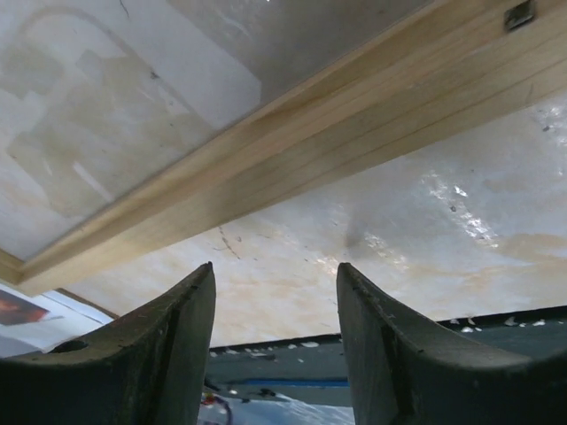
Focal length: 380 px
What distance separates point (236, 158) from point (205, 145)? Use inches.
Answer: 0.6
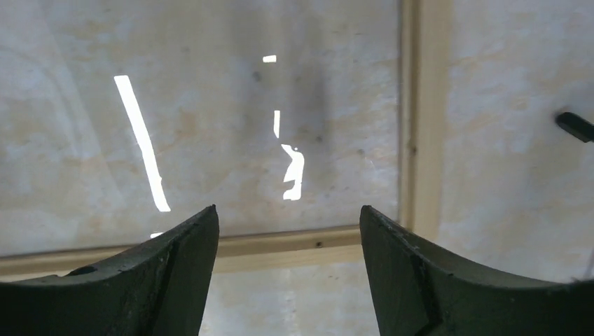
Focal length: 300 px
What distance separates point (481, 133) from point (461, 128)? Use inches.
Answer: 0.6
